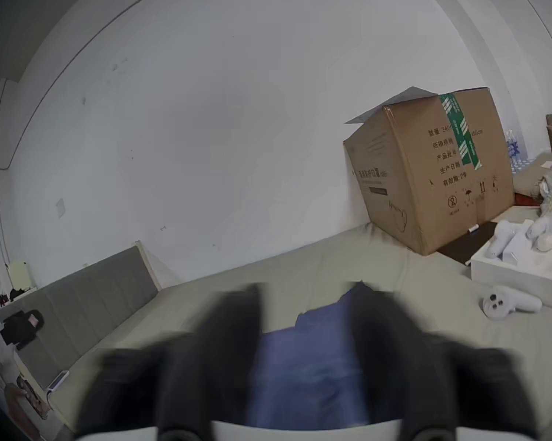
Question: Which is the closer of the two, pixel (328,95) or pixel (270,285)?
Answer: Comparing how far pixel (328,95) and pixel (270,285) are from the camera, the nearer is pixel (270,285).

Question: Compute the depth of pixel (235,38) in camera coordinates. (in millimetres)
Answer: The camera is separated from pixel (235,38) by 1007 millimeters.

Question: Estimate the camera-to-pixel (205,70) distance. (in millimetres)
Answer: In this image, the depth of pixel (205,70) is roughly 1073 millimeters.

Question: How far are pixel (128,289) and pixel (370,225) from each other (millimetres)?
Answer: Pixel (370,225) lies at a distance from pixel (128,289) of about 1495 millimeters.

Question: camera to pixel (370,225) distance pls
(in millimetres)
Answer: The estimated depth of pixel (370,225) from the camera is 1082 millimeters.

